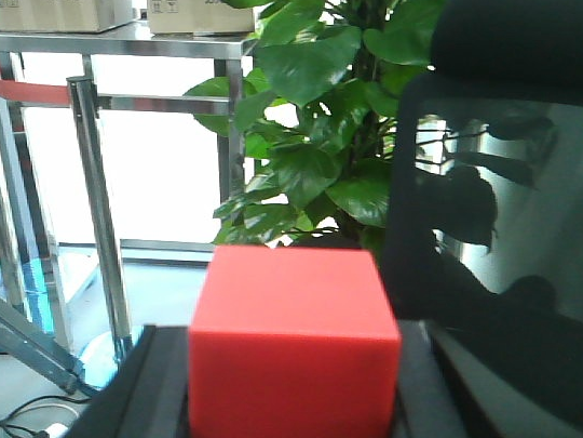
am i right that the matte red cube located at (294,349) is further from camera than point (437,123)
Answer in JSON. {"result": false}
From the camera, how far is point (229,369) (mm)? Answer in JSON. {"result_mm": 82}
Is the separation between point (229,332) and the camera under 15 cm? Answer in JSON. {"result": true}
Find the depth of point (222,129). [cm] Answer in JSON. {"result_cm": 138.2}
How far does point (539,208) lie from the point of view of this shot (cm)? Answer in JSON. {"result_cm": 77.0}
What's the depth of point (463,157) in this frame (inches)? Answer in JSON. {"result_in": 31.5}
